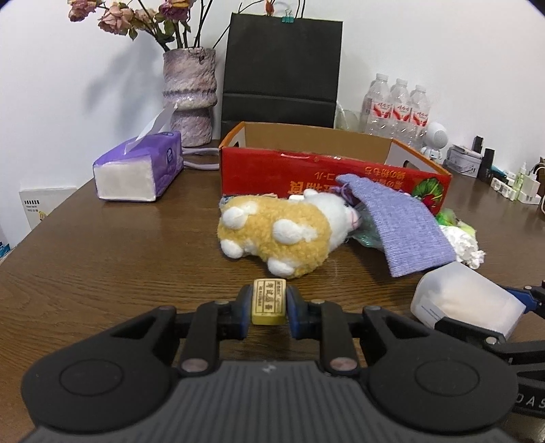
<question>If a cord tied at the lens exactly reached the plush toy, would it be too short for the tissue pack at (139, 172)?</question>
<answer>yes</answer>
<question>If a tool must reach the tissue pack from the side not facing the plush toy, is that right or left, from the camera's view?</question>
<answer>left</answer>
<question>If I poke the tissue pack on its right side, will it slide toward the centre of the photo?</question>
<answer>no</answer>
